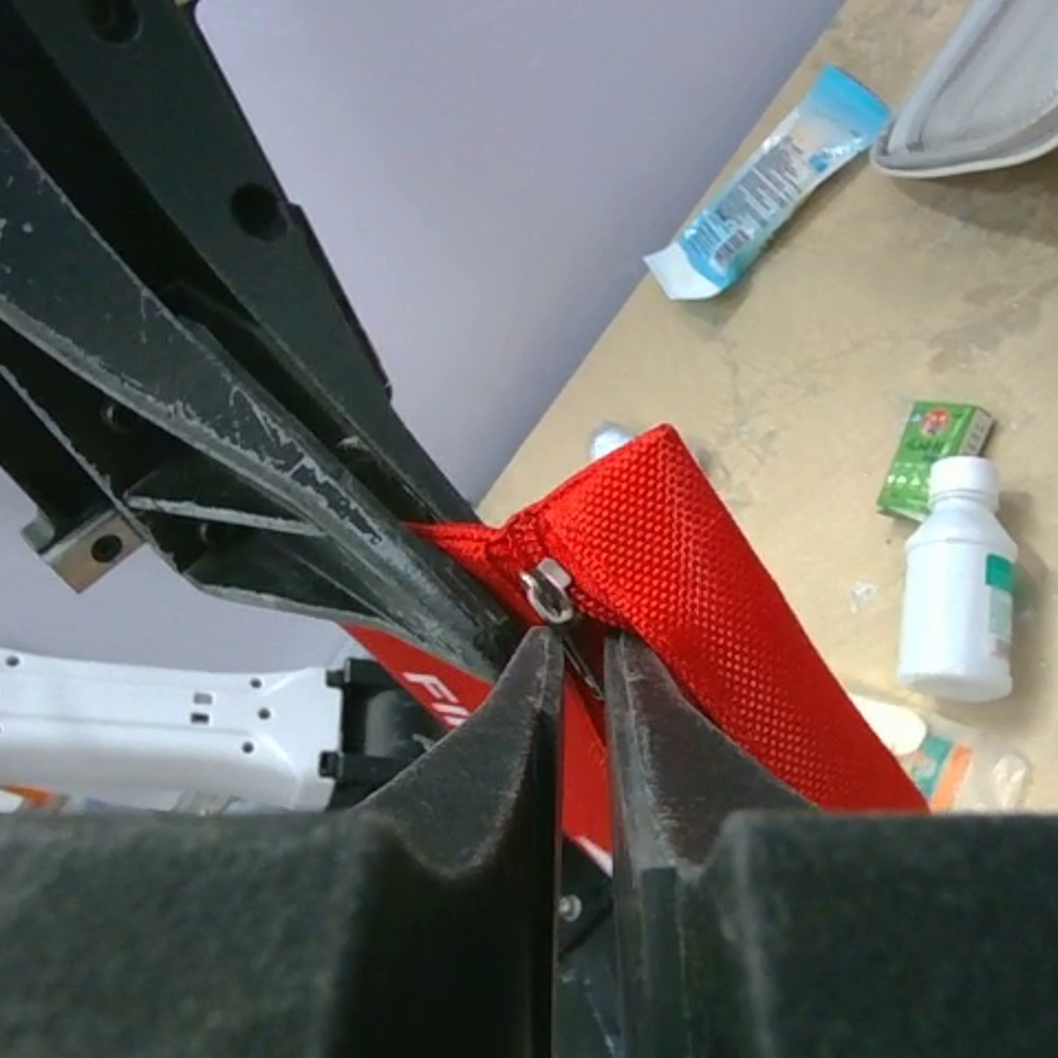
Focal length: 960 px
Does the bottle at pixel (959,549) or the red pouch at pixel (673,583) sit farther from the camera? I'd go with the bottle.
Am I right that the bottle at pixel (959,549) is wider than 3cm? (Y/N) Y
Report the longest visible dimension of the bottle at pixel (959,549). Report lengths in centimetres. I'd guess 10.4cm.
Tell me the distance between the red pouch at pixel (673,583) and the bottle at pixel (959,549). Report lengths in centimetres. Roughly 29.0cm.
